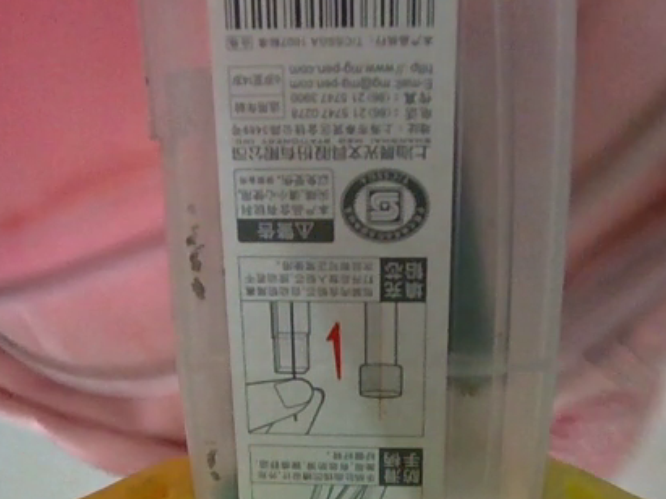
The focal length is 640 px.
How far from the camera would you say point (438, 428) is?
2.75 inches

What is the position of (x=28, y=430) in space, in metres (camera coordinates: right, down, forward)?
(-0.152, 0.091, 0.320)

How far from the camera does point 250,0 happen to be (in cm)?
6.5

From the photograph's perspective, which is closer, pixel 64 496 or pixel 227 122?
pixel 227 122

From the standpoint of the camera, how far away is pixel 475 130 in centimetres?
6.4

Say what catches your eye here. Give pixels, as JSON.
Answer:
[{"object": "clear plastic box", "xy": [362, 206]}]

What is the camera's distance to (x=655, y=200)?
0.174 m

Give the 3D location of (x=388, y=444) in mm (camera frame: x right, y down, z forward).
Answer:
(6, 22, 71)

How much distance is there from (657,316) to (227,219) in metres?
0.157

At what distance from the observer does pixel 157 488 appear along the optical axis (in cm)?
8.1

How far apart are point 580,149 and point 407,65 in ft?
0.432

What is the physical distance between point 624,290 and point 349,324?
0.143 meters

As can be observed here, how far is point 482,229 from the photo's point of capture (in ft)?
0.218

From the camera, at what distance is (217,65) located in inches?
2.62

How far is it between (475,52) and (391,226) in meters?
0.019

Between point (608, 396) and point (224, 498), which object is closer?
point (224, 498)

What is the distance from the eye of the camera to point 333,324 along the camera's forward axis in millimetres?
69

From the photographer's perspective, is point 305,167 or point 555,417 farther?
point 555,417
